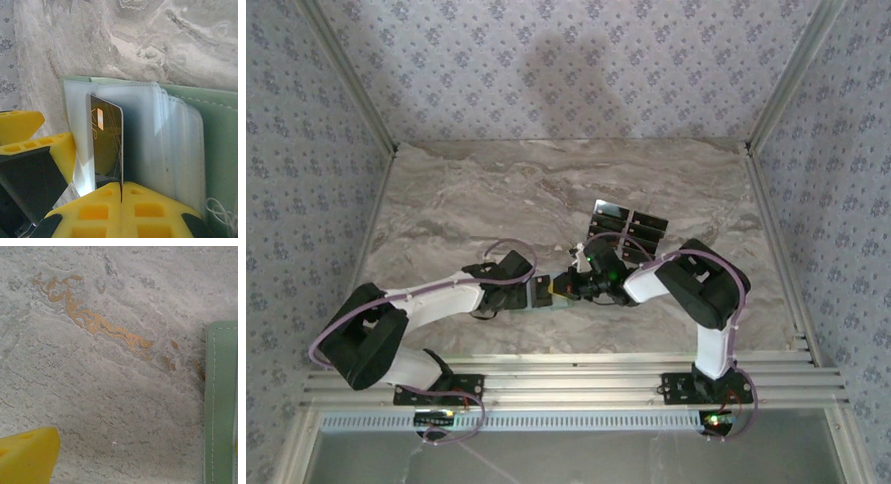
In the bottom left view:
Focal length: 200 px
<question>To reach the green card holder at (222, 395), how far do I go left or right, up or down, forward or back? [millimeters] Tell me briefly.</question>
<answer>Head 34 millimeters to the right, 21 millimeters up and 6 millimeters forward.</answer>
